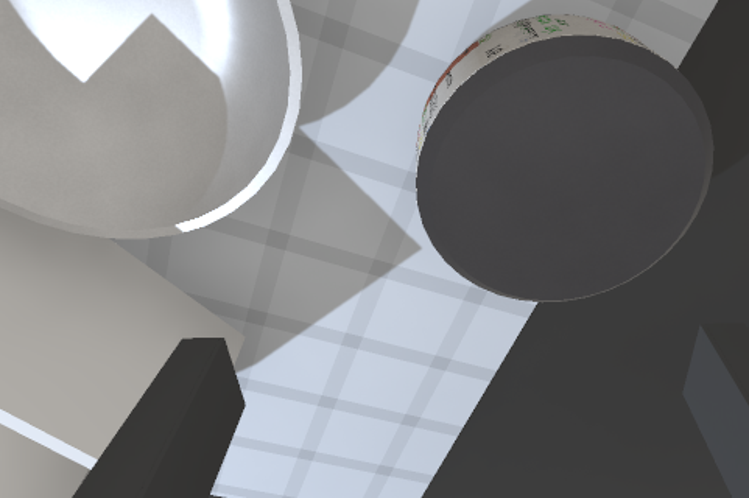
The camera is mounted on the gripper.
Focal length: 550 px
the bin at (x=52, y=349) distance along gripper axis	5cm
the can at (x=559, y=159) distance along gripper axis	7cm
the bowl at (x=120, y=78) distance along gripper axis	10cm
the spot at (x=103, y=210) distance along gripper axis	8cm
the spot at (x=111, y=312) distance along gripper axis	8cm
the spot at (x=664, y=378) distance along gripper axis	11cm
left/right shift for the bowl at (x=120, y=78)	10cm left
